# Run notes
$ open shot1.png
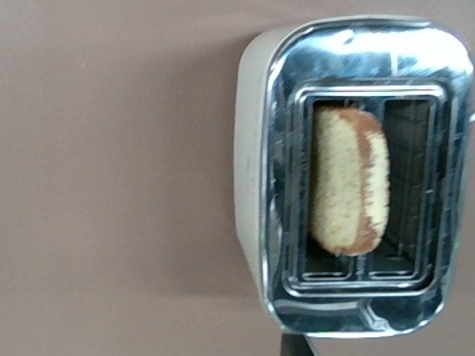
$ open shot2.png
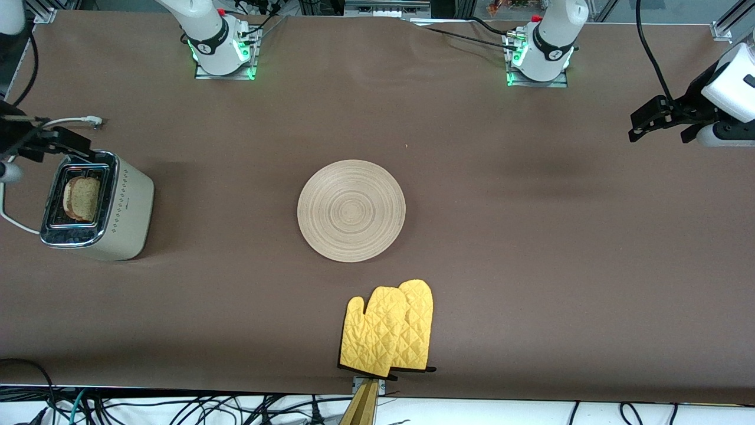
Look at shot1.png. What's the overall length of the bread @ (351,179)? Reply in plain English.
Estimated 105 millimeters.
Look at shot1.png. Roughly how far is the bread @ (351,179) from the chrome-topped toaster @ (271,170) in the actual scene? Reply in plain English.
Straight line: 58 millimeters.
